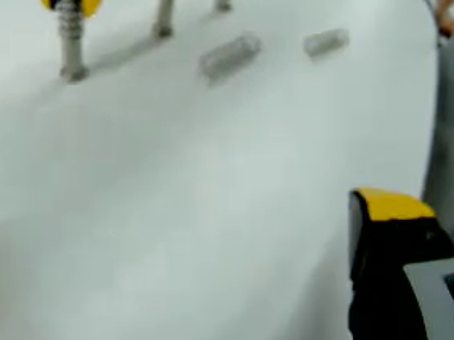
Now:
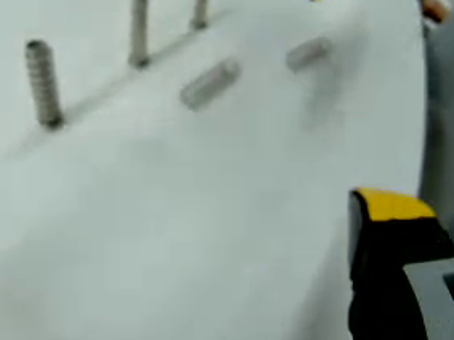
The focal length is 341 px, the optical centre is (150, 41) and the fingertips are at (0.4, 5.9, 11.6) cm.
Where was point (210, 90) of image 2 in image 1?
[229, 65]
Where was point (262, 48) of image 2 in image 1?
[282, 33]
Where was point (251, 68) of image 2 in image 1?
[270, 49]
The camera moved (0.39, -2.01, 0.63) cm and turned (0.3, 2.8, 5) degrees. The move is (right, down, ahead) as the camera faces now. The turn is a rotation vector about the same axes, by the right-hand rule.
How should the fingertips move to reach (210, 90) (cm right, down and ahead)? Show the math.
Match in image 1: (229, 65)
Lens distortion: small
Without the rotation = (229, 65) rotated by (-0.3, -2.8, -5) degrees = (214, 60)
Disparity in y = 60 - 90 = -30 px
Pixels from centre = 60 - 41 = 19 px
Depth = (focal length × move down - pixels from centre × move ahead) / disparity = (341 × (-2.01) - 19 × 0.63) / (-30) = (-685.41 - 11.97) / (-30) = -697.38 / (-30) = 23.2 cm
Right of the camera = (x - centre x) × depth / focal length = (210 - 150) × 23.2 / 341 = 4.1 cm
Down from the camera = (y - centre y) × depth / focal length = (90 - 41) × 23.2 / 341 = 3.3 cm
From the fingertips = (right, down, depth) - fingertips = (4.1, 3.3, 23.2) - (0.4, 5.9, 11.6) = (3.7, -2.6, 11.6) cm
Between the fingers? no
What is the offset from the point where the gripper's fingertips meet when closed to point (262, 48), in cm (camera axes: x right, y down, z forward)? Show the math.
Match in image 1: (282, 33)
Lens distortion: small
Without the rotation = (282, 33) rotated by (-0.3, -2.8, -5) degrees = (262, 24)
Disparity in y = 24 - 48 = -24 px
Pixels from centre = 24 - 41 = -17 px
Depth = (focal length × move down - pixels from centre × move ahead) / disparity = (341 × (-2.01) - (-17) × 0.63) / (-24) = (-685.41 - (-10.71)) / (-24) = -674.7 / (-24) = 28.1 cm
Right of the camera ≈ 9.5 cm
Down from the camera ≈ 0.6 cm
From the fingertips = (right, down, depth) - fingertips = (9.5, 0.6, 28.1) - (0.4, 5.9, 11.6) = (9.1, -5.3, 16.5) cm
Between the fingers? no
